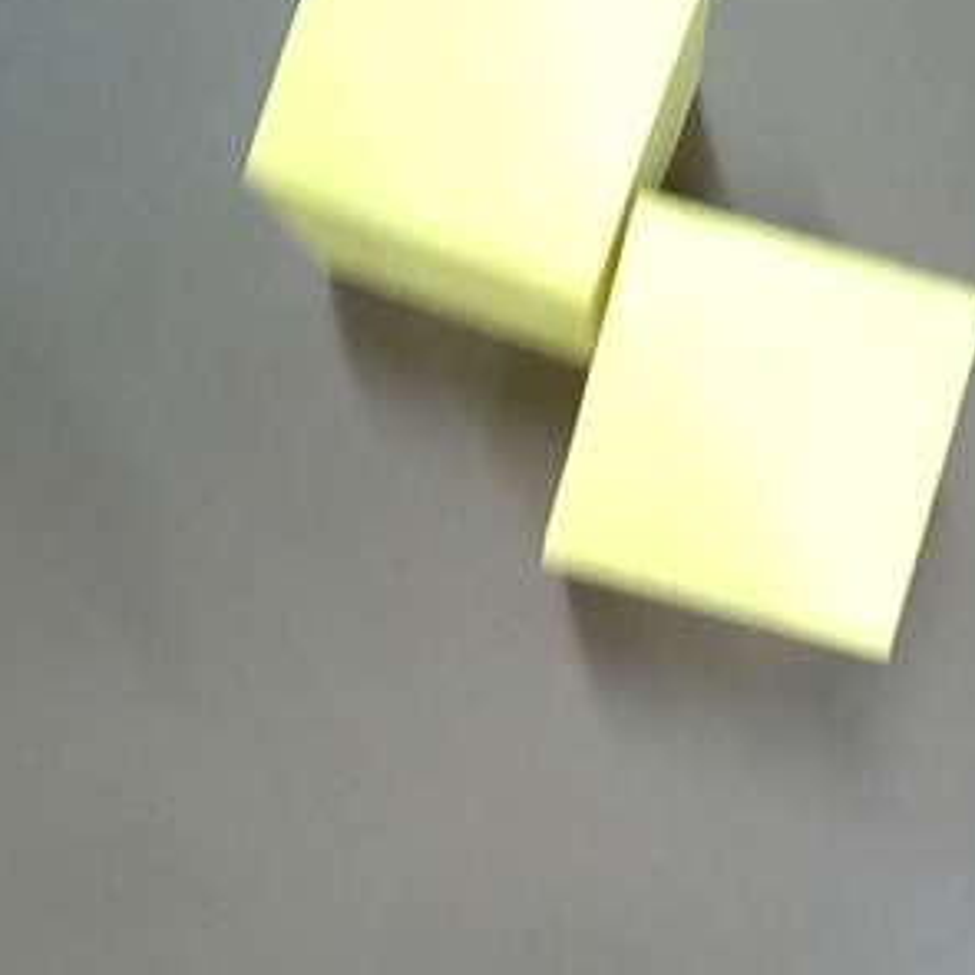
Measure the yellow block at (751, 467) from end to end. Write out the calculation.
Real span ~ 6.2 cm
Edges: (711, 609), (815, 243)
Span in the image = sqrt((815 - 711)**2 + (609 - 243)**2) = 380 px
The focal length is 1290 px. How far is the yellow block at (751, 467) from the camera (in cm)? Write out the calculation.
Distance = focal length * real span / span in the image = 1290 * 6.2 / 380 = 21.0 cm
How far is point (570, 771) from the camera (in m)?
0.275
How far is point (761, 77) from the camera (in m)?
0.267
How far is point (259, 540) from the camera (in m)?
0.269
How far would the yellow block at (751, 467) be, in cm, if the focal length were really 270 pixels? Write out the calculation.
Distance = focal length * real span / span in the image = 270 * 6.2 / 380 = 4.4 cm
